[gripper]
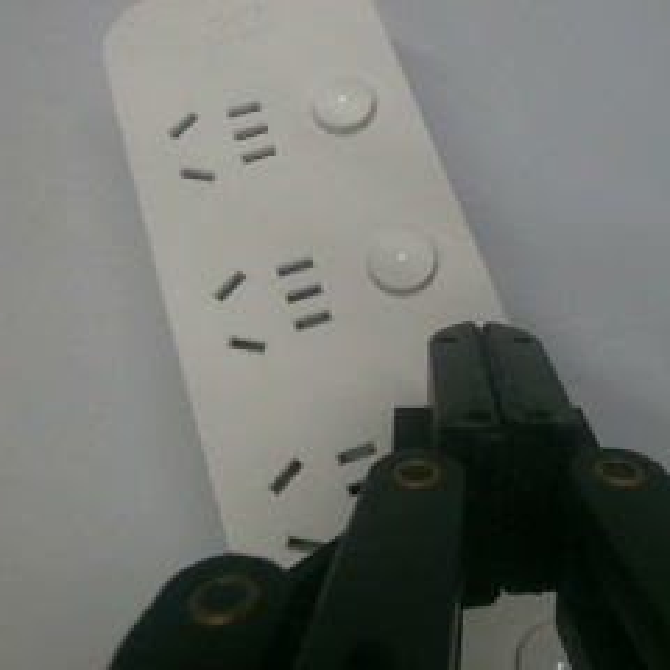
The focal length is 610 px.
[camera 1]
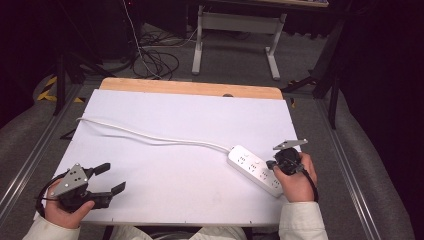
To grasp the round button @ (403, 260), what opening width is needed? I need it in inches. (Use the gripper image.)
0.6 in
